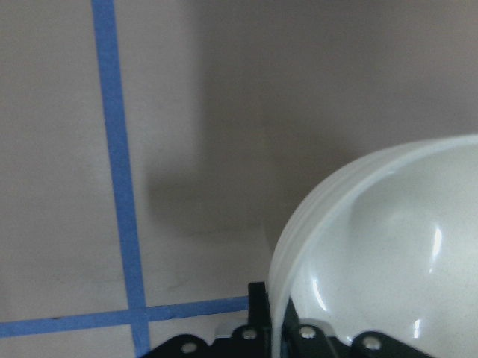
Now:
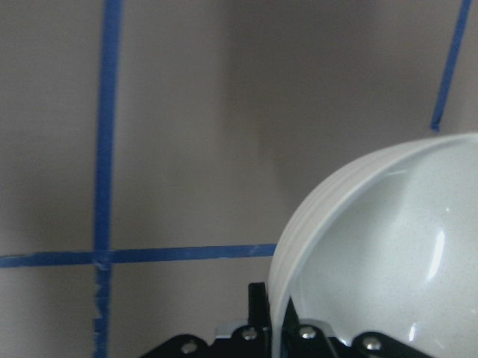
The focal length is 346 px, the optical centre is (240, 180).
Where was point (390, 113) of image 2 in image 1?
out of view
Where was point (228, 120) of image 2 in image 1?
out of view
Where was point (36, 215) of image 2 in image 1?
hidden
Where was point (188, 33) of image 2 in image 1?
out of view
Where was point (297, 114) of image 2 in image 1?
out of view
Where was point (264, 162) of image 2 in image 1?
out of view
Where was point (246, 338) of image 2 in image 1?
on the gripper
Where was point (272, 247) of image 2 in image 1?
out of view
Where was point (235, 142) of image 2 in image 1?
out of view
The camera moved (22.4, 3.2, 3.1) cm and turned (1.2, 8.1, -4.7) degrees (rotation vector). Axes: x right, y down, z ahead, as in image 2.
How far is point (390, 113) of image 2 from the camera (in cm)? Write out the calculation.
In image 1: out of view, so can't triangulate
Depth by eye ≈ 26.1 cm
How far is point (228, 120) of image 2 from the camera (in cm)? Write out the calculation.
In image 1: out of view, so can't triangulate
Depth by eye ≈ 22.9 cm
